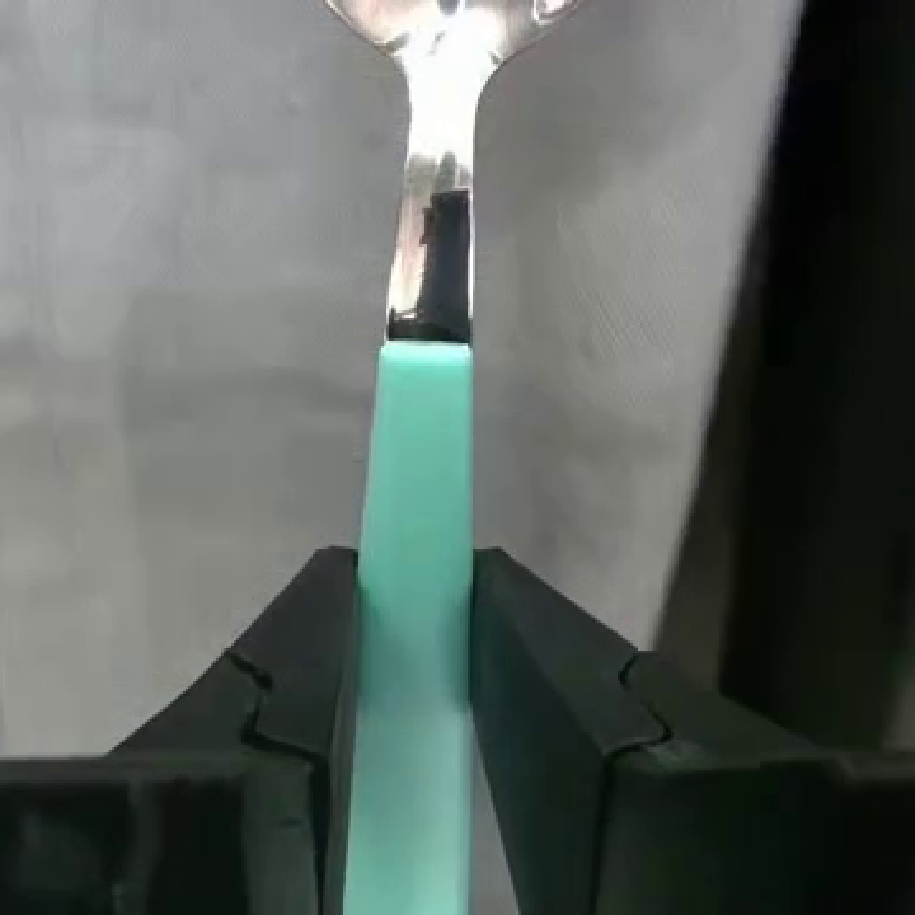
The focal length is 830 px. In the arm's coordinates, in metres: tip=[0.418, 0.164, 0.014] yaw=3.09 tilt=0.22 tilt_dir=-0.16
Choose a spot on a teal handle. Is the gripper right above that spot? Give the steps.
Teal handle: pixel (420, 509)
Going straight down, the gripper lands at: (425, 597)
Offset right in the picture ≈ 0.000 m
Offset up in the picture ≈ 0.016 m
Picture right, in the arm's axes = (cos(yaw), sin(yaw)) = (cos(3.09), sin(3.09)) = (-0.999, 0.052)
Picture up, in the arm's axes = (-sin(yaw), cos(yaw)) = (-0.052, -0.999)
Move = offset right × picture right + offset up × picture up = 0.000 × (-0.999, 0.052) + 0.016 × (-0.052, -0.999) = (-0.001, -0.016) m
Goal = tip + move = (0.418, 0.164) + (-0.001, -0.016) = (0.417, 0.148) m
Length of the move = √((-0.001)² + (-0.016)²) = 0.016 m
Lined up (within 0.02 m)? 0.016 < 0.02, so yes
